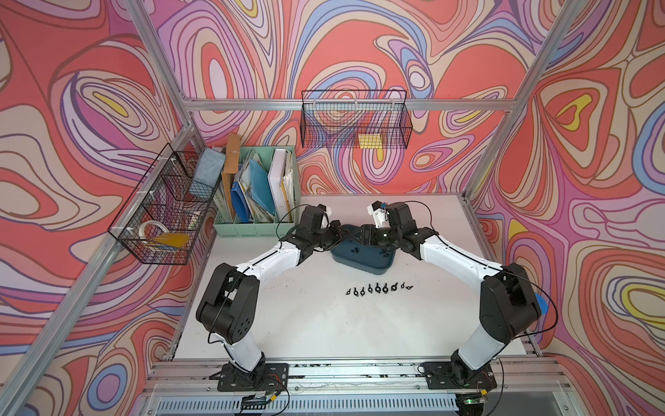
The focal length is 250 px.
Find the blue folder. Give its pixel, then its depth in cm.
(260, 189), 96.0 cm
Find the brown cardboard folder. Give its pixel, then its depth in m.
(232, 164), 0.874 m
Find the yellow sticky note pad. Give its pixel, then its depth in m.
(375, 143), 0.844 m
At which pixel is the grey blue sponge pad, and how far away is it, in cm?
(210, 165), 82.4 cm
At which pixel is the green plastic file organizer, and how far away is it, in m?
(261, 201), 0.969 m
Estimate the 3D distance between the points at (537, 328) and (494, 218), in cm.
43.1
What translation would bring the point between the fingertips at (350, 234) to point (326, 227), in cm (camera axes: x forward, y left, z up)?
-6.0, 8.1, 2.5
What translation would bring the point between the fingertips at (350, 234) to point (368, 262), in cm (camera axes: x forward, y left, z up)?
7.3, -7.2, -11.0
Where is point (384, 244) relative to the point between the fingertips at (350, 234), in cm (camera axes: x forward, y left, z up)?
-11.4, -9.8, -2.4
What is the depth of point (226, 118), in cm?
96.7
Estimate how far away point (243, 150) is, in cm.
105.1
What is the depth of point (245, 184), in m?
0.930
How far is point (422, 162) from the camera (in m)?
1.136
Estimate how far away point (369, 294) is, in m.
0.918
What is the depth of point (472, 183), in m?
1.199
